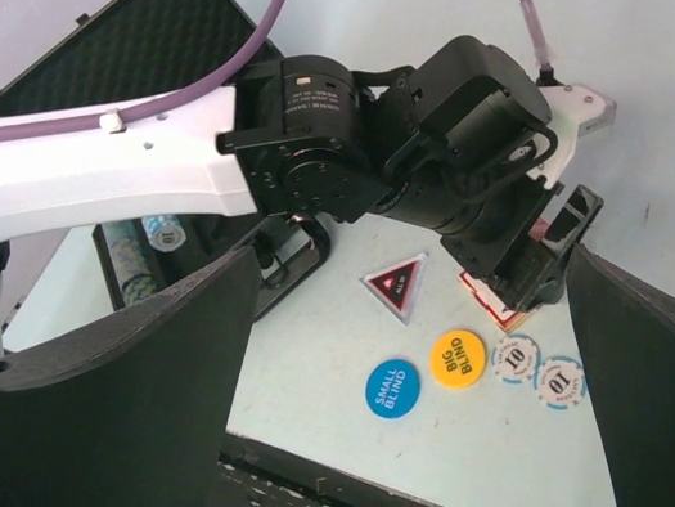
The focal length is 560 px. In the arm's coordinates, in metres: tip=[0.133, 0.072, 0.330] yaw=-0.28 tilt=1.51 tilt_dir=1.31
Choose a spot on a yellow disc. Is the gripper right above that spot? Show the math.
Yellow disc: pixel (458, 355)
Where the gripper would land: (590, 462)
Gap right in the picture ≈ -0.094 m
Gap up in the picture ≈ 0.091 m
Picture right, in the arm's axes = (cos(yaw), sin(yaw)) = (cos(-0.28), sin(-0.28)) = (0.961, -0.276)
Picture up, in the arm's axes = (-sin(yaw), cos(yaw)) = (0.276, 0.961)
Move = gap right · picture right + gap up · picture up = -0.094 · (0.961, -0.276) + 0.091 · (0.276, 0.961) = (-0.065, 0.113) m
Target = tip + move = (0.133, 0.072) + (-0.065, 0.113) = (0.068, 0.185) m
Length of the move = √((-0.065)² + 0.113²) = 0.130 m
Lined up (within 0.02 m)? 0.130 ≥ 0.02, so no
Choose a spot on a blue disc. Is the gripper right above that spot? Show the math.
Blue disc: pixel (394, 377)
Where the gripper would land: (590, 462)
Gap right in the picture ≈ -0.154 m
Gap up in the picture ≈ 0.080 m
Picture right, in the arm's axes = (cos(yaw), sin(yaw)) = (cos(-0.28), sin(-0.28)) = (0.961, -0.276)
Picture up, in the arm's axes = (-sin(yaw), cos(yaw)) = (0.276, 0.961)
Move = gap right · picture right + gap up · picture up = -0.154 · (0.961, -0.276) + 0.080 · (0.276, 0.961) = (-0.126, 0.119) m
Target = tip + move = (0.133, 0.072) + (-0.126, 0.119) = (0.007, 0.191) m
Length of the move = √((-0.126)² + 0.119²) = 0.173 m
Lined up (within 0.02 m)? 0.173 ≥ 0.02, so no
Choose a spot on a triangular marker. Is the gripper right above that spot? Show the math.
Triangular marker: pixel (390, 282)
Where the gripper would land: (590, 462)
Gap right in the picture ≈ -0.159 m
Gap up in the picture ≈ 0.172 m
Picture right, in the arm's axes = (cos(yaw), sin(yaw)) = (cos(-0.28), sin(-0.28)) = (0.961, -0.276)
Picture up, in the arm's axes = (-sin(yaw), cos(yaw)) = (0.276, 0.961)
Move = gap right · picture right + gap up · picture up = -0.159 · (0.961, -0.276) + 0.172 · (0.276, 0.961) = (-0.105, 0.209) m
Target = tip + move = (0.133, 0.072) + (-0.105, 0.209) = (0.028, 0.281) m
Length of the move = √((-0.105)² + 0.209²) = 0.234 m
Lined up (within 0.02 m)? 0.234 ≥ 0.02, so no
